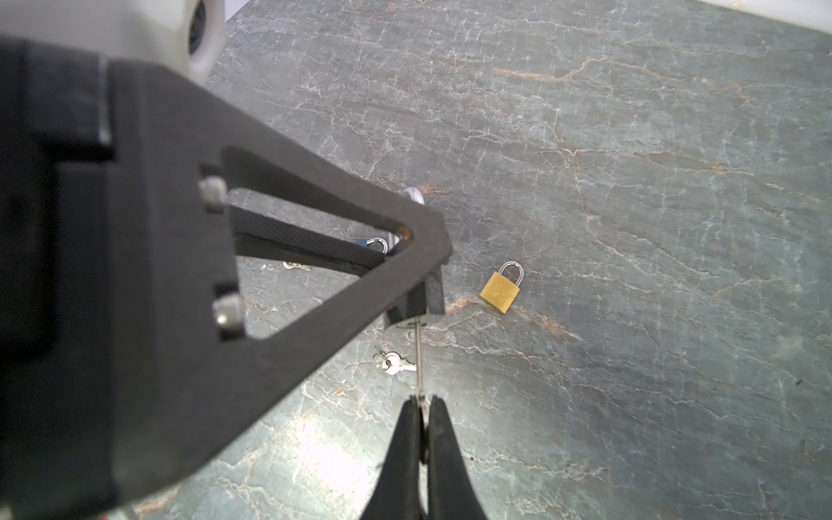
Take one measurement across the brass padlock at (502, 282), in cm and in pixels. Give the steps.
Physical size ≈ 2.5 cm
Endpoints: (492, 275), (518, 293)
Size in the image = √((518 − 492)² + (293 − 275)²) = 32 px
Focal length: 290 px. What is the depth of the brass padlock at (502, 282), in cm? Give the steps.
Distance from the camera = focal length × physical size / size in the image = 290 × 2.5 / 32 = 22.7 cm
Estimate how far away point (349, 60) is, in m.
0.376
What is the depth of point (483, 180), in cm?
29.1
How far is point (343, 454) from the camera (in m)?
0.224
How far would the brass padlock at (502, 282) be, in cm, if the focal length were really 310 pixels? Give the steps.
Distance from the camera = focal length × physical size / size in the image = 310 × 2.5 / 32 = 24.2 cm
